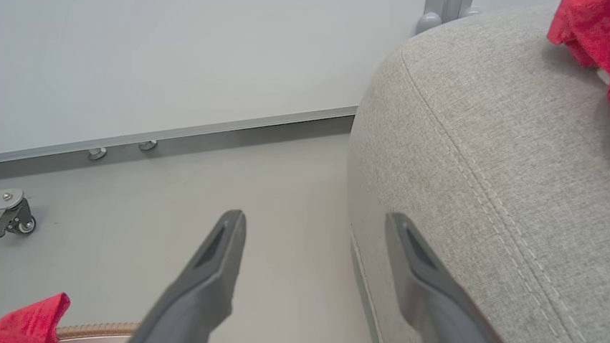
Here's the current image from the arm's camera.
[request] closer to camera: the point at 396,54 or the point at 51,41?
[reply] The closer one is the point at 396,54.
[request] What is the distance between the camera and the point at 225,138 in inches? Round it.
[reply] Its depth is about 30 inches.
[request] Camera distance of the point at 315,150 in inches? Round it.
[reply] About 28 inches.
[request] Find the distance between the point at 520,329 and the camera. In inches, please. Round it.
[reply] 6 inches from the camera.
[request] Where along the depth axis is the point at 430,158, counting from the camera in inches? Round it.
[reply] Close to 9 inches.
[request] how far the point at 315,150 from the point at 396,54
In inches, please. Round it.
[reply] I'd say 16 inches.
[request] What distance is there between the point at 520,329 and the point at 430,158 in inches? Round it.
[reply] I'd say 5 inches.
[request] what's the real distance the point at 51,41 to the point at 225,138
In inches, please. Round it.
[reply] Roughly 13 inches in a straight line.
